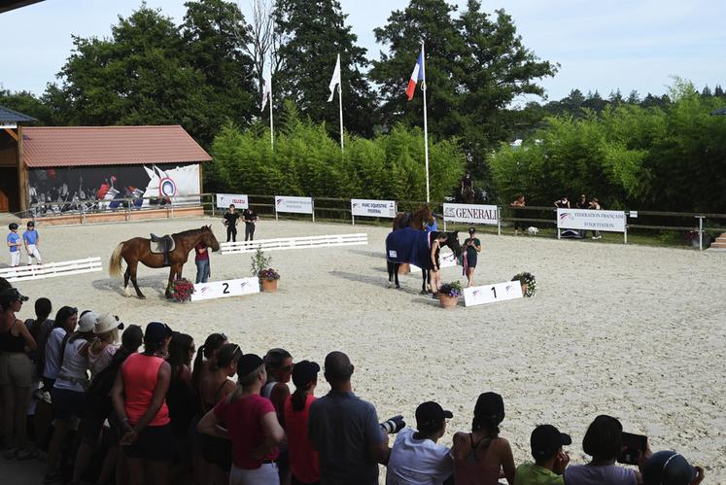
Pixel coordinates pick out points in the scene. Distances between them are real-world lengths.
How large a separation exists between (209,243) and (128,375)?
38.3 feet

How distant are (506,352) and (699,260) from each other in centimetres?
989

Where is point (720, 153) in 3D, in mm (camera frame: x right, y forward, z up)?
(10234, 23297, 2558)

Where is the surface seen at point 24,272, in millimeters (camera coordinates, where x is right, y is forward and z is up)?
(-8178, 19688, -729)

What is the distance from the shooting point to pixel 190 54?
172ft

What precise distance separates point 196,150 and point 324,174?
824cm

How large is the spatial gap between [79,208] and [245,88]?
2215 centimetres

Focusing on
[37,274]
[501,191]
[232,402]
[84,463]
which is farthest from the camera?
[501,191]

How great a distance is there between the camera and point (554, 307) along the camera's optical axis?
14500 mm

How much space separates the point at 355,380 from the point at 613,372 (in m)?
3.24

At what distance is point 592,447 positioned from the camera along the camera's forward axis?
3.95m

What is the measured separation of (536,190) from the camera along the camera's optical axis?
28.3 meters

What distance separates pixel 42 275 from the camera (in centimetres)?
1994

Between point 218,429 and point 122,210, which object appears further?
point 122,210

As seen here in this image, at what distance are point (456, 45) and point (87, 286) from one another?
31592 mm

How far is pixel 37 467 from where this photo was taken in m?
6.77

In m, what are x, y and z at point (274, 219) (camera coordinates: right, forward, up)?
(-3.66, 33.69, 0.97)

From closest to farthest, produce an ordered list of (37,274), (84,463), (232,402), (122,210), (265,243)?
(232,402)
(84,463)
(37,274)
(265,243)
(122,210)

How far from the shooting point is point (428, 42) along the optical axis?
1847 inches

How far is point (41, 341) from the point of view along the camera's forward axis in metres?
7.13

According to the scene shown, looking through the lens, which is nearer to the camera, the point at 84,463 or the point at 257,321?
the point at 84,463

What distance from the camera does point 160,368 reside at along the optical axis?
5328mm

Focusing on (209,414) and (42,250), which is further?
(42,250)
